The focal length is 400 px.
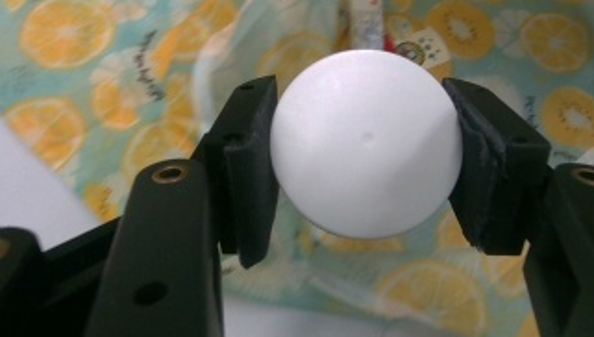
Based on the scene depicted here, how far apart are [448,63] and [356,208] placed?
18.7 cm

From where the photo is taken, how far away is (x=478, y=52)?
256 mm

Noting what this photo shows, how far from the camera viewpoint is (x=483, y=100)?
2.96 inches

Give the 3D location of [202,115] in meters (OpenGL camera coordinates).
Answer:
(-0.036, 0.020, -0.156)

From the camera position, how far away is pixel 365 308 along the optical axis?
0.175m

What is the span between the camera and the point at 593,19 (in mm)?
254

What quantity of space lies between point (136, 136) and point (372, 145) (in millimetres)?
194

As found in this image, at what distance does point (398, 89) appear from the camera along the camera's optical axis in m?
0.075

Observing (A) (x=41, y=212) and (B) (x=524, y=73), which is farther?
(B) (x=524, y=73)

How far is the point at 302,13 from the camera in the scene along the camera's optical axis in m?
0.158

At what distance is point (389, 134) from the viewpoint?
0.073 m

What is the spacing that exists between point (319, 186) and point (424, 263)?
12.2 cm

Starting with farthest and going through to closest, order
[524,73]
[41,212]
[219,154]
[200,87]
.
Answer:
[524,73] → [41,212] → [200,87] → [219,154]

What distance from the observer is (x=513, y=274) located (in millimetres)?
176

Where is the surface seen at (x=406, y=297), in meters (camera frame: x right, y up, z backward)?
(0.048, -0.056, -0.176)

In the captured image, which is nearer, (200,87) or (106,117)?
(200,87)

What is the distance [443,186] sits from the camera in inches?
2.94

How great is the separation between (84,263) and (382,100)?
5.5 cm

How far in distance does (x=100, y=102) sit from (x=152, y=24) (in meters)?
0.061

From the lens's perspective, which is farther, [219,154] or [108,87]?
[108,87]

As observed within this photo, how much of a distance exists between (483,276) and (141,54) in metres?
0.227

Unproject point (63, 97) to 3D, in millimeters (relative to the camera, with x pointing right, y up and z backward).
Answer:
(-133, 41, -240)

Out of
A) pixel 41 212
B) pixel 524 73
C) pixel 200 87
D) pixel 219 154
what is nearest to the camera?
pixel 219 154
